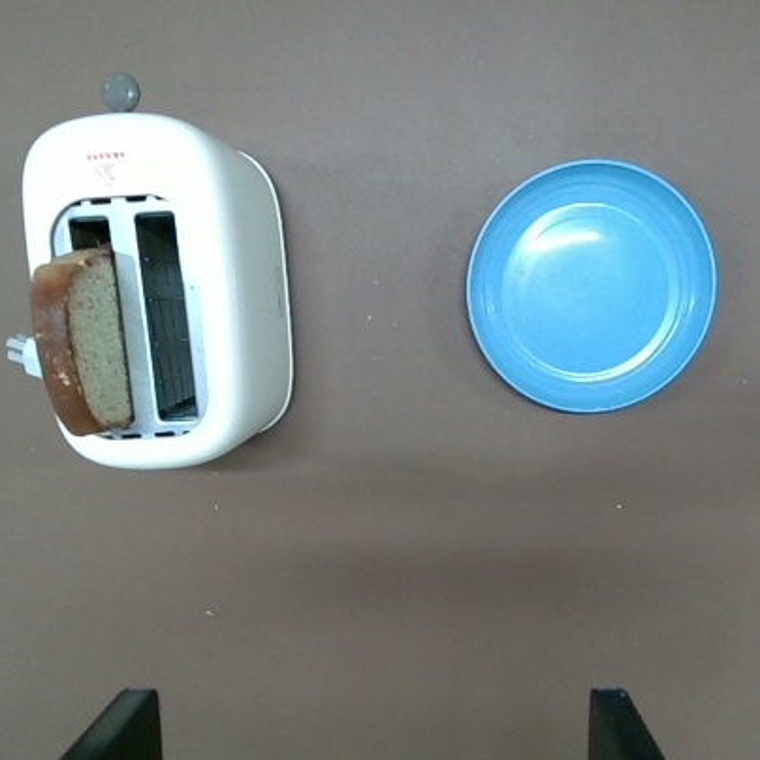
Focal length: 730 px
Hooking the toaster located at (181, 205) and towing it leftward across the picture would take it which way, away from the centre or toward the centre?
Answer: away from the centre
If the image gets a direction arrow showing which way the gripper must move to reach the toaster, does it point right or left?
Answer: left
